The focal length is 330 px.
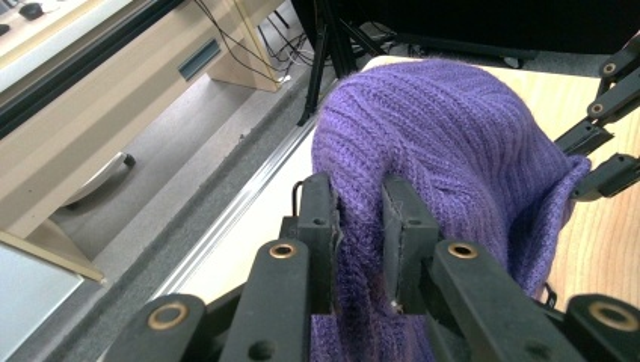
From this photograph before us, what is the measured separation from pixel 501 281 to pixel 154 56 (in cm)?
133.7

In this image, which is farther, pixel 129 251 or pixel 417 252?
pixel 129 251

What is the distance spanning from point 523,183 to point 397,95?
0.09 meters

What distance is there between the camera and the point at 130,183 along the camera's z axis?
1524 millimetres

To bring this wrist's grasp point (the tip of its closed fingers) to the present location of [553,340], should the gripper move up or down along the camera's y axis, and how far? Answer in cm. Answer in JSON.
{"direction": "down", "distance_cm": 1.6}

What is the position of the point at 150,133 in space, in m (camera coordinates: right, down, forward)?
(-0.900, -0.253, 1.724)

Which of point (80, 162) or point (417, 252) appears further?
point (80, 162)

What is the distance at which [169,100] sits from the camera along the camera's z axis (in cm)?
124.2

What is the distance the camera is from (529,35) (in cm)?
111.9

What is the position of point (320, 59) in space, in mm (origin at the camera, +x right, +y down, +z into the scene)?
(2, -505, 1356)

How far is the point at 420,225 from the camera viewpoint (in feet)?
0.25

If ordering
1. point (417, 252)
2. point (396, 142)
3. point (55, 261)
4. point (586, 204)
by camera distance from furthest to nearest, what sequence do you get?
point (55, 261) → point (586, 204) → point (396, 142) → point (417, 252)

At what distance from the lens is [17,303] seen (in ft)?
3.44

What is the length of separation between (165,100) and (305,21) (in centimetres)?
67.9

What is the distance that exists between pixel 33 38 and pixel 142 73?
290 mm

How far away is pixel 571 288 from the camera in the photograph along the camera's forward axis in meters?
0.29

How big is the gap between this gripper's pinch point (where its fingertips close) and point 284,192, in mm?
350

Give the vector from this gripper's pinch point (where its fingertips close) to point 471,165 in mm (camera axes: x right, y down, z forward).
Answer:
(49, -14, 14)

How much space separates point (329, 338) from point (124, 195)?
164.9 cm

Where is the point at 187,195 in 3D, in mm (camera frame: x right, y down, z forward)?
(-551, 58, 1360)

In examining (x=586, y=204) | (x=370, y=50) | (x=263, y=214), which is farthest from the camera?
(x=370, y=50)

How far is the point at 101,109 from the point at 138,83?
0.15 meters

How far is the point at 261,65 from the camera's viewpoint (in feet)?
5.02

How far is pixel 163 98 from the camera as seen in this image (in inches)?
48.01

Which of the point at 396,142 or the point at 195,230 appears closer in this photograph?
the point at 396,142

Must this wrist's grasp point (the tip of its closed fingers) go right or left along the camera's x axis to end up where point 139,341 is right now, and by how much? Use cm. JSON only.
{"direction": "left", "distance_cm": 3.8}

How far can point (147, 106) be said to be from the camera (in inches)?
46.60
